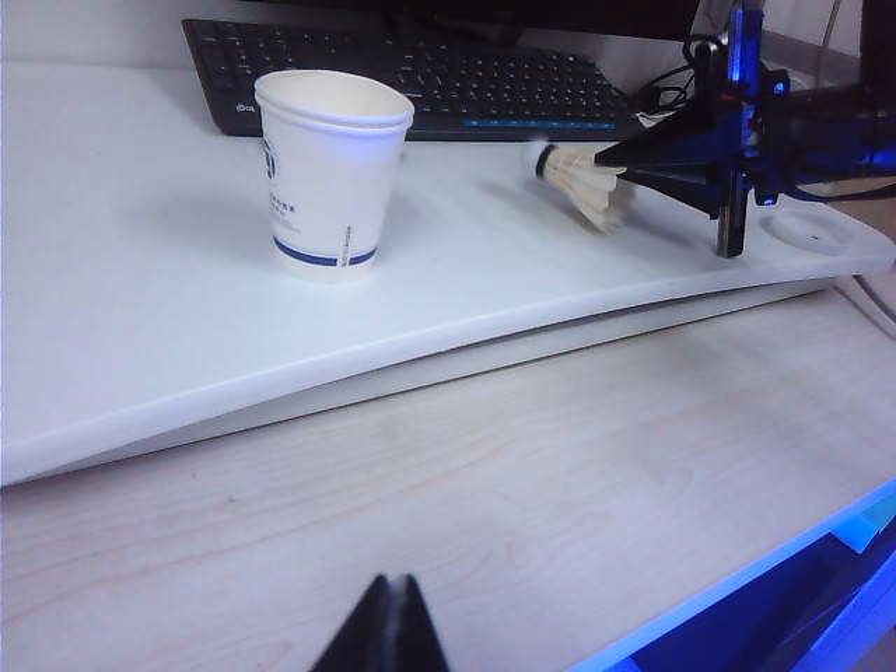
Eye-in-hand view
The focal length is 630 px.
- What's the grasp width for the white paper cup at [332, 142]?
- 6.0 centimetres
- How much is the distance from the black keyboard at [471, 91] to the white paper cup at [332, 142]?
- 36.0 centimetres
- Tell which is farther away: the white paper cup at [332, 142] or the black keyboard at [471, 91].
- the black keyboard
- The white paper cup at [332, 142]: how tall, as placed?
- 9.4 centimetres
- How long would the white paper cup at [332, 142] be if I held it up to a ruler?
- 10.3 centimetres
